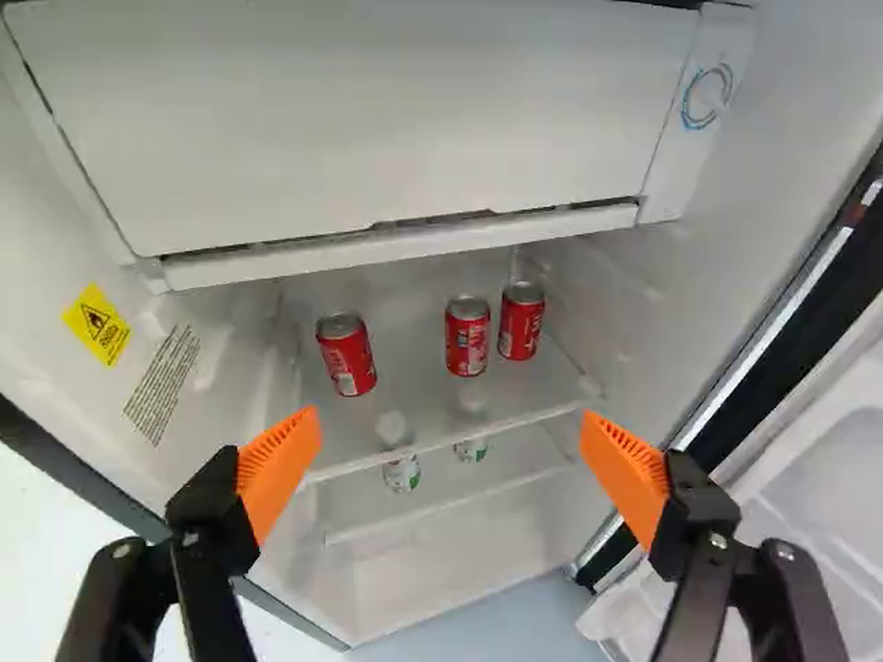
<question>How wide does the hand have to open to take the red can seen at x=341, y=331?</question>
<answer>2.2 in</answer>
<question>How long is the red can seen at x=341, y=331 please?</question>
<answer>4.2 in</answer>
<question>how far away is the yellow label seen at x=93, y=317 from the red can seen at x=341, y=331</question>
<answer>9.2 in</answer>
